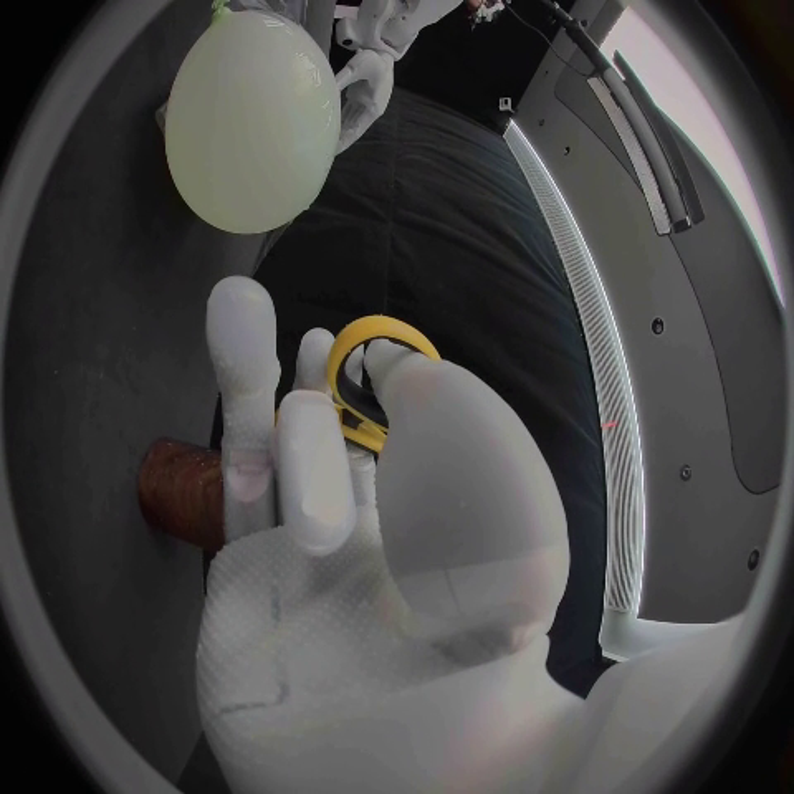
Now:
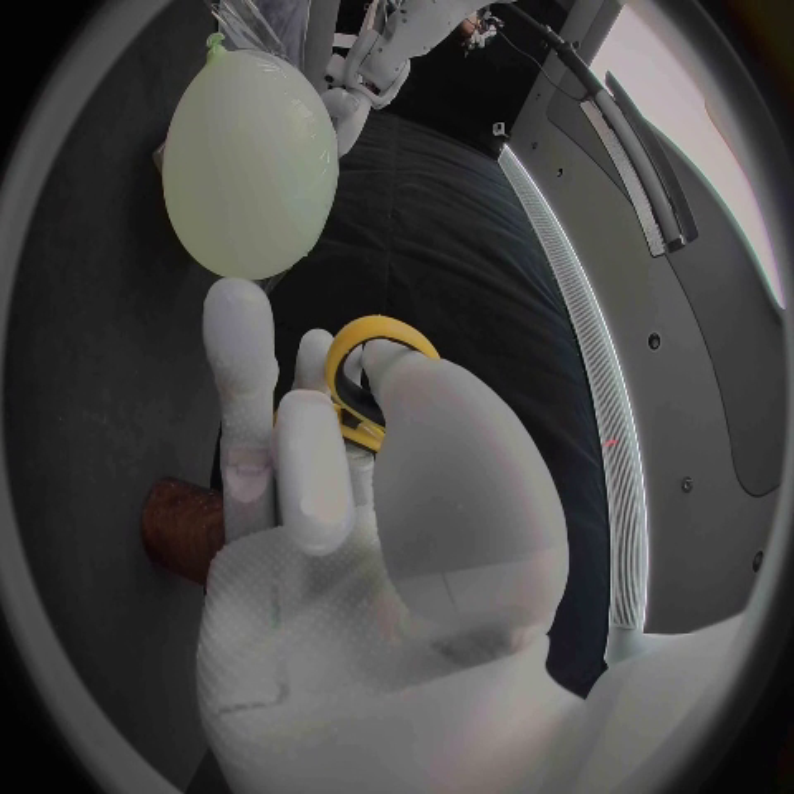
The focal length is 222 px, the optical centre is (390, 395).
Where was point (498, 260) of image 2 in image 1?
[502, 235]
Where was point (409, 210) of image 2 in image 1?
[412, 182]
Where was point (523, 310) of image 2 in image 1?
[526, 286]
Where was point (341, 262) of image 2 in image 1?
[342, 232]
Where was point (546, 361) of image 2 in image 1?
[549, 338]
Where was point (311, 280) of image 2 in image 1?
[312, 250]
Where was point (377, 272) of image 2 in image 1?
[379, 242]
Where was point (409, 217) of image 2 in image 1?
[411, 189]
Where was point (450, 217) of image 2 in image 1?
[454, 190]
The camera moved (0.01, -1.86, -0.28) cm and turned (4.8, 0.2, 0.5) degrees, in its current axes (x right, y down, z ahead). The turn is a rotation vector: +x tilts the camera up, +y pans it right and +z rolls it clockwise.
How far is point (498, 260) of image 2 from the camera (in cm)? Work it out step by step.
Same point in image 1: (502, 235)
Lens distortion: too large to triangulate
Estimated depth ≈ 115.3 cm
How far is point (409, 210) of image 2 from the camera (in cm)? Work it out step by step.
Same point in image 1: (412, 182)
Lens distortion: too large to triangulate
Estimated depth ≈ 104.9 cm
